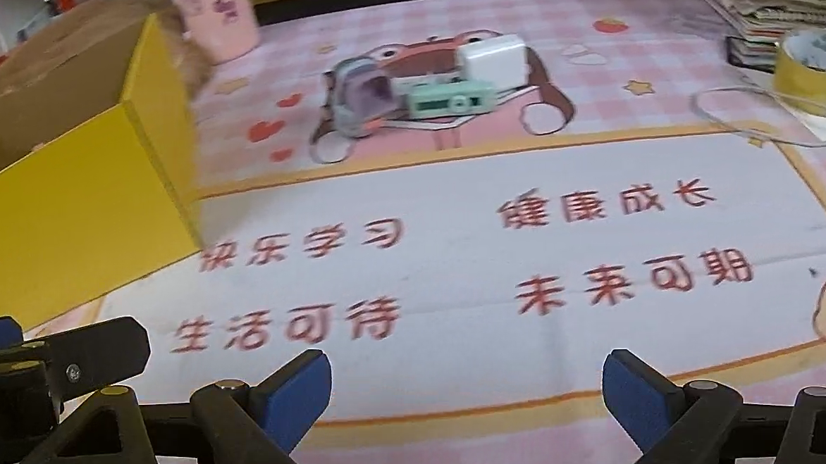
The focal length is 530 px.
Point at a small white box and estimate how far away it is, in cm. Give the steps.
Position in the image: (496, 61)
Edges: (487, 39), (498, 90)
Apparent size = √((498 − 487)² + (90 − 39)²) = 52 px
Real size ≈ 4.1 cm
Distance = focal length × real size ÷ apparent size = 530 × 4.1 ÷ 52 = 41.8 cm
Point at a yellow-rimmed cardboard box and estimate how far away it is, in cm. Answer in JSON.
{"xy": [61, 191], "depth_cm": 23.8}
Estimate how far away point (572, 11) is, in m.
0.54
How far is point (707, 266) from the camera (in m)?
0.27
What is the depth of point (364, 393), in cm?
23.4
